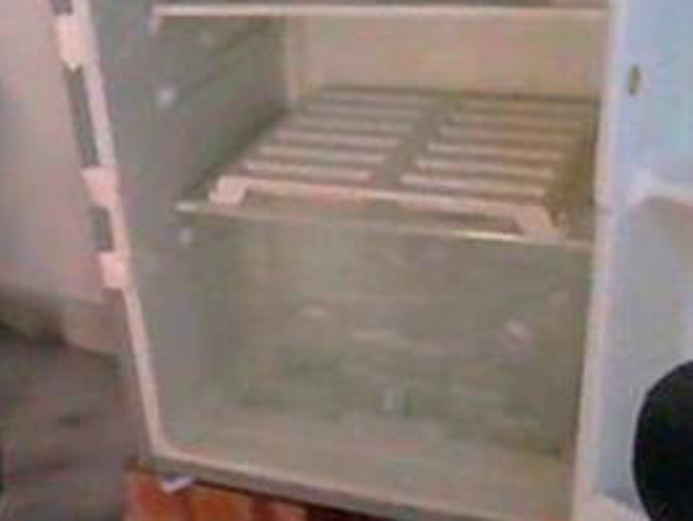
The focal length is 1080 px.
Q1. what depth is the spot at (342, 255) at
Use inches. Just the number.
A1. 37.3

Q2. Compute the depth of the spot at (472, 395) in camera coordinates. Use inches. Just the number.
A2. 38.0

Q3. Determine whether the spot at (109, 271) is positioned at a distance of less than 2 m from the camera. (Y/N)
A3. Y

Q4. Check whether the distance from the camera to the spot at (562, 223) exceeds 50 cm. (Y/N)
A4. Y

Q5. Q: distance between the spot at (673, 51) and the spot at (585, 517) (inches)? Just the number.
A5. 11.7

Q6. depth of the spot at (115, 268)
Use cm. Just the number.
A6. 90.0

